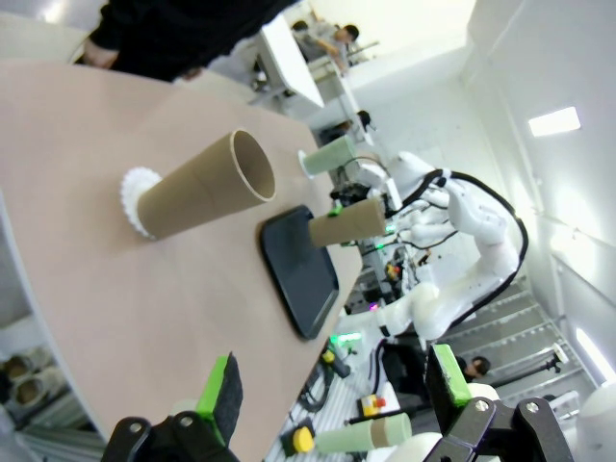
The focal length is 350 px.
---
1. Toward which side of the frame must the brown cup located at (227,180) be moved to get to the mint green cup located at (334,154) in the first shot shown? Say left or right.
right
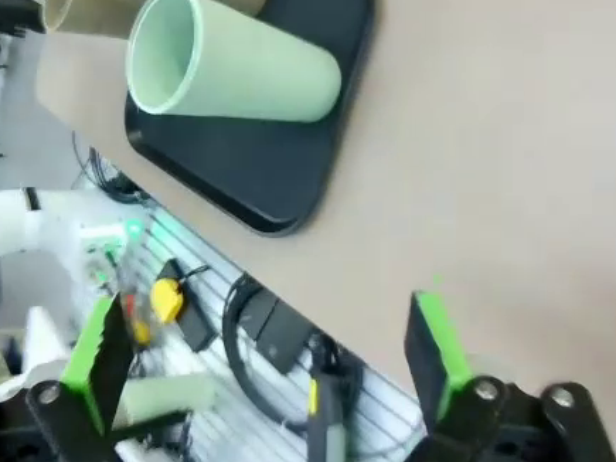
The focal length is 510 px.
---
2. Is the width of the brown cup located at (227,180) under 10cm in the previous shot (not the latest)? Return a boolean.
true
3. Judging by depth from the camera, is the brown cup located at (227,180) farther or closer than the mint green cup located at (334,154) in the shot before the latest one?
closer
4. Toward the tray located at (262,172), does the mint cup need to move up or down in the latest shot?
down
